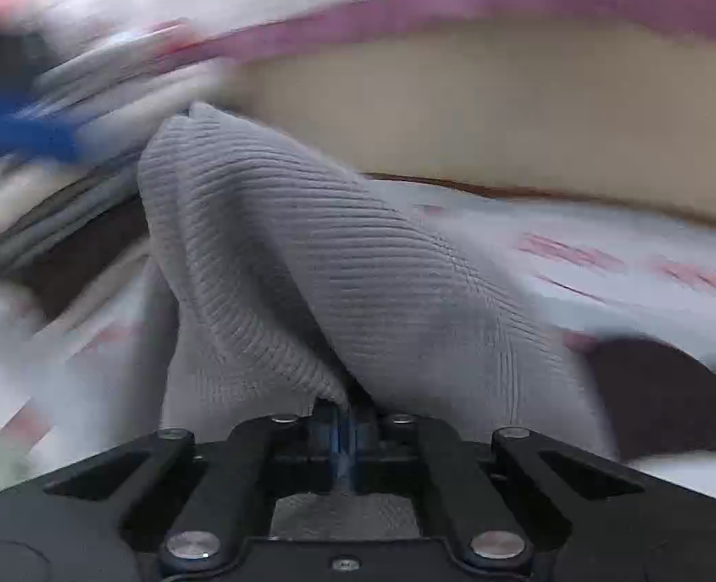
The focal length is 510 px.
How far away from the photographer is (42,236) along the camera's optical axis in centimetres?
45.7

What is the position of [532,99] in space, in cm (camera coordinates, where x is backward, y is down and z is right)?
(-43.0, -17.3, 16.0)

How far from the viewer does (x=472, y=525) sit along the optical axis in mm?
61

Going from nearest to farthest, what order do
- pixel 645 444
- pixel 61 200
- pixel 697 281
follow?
pixel 645 444 < pixel 697 281 < pixel 61 200

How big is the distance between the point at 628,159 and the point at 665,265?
100mm

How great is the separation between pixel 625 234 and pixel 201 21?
543 millimetres

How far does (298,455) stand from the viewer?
0.094m

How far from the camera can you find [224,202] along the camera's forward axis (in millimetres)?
106

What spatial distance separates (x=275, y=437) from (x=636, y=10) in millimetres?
406

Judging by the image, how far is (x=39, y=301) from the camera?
459mm

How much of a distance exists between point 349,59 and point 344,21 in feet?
0.150

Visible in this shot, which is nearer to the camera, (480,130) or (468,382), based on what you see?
(468,382)

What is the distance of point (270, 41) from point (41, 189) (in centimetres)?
29.9

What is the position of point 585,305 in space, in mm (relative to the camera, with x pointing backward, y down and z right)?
(-379, 12, 179)

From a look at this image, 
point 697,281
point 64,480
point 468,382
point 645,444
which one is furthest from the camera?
point 697,281

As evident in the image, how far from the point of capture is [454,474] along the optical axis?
7.8cm

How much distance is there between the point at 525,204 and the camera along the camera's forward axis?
498 millimetres

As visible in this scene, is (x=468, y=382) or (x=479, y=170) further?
(x=479, y=170)

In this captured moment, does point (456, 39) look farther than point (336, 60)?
No

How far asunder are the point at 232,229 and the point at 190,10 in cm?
60.1

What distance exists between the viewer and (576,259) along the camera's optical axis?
429 mm

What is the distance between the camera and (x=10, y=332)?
1.670 ft

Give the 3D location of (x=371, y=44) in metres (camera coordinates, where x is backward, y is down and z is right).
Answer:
(-0.480, -0.247, 0.015)
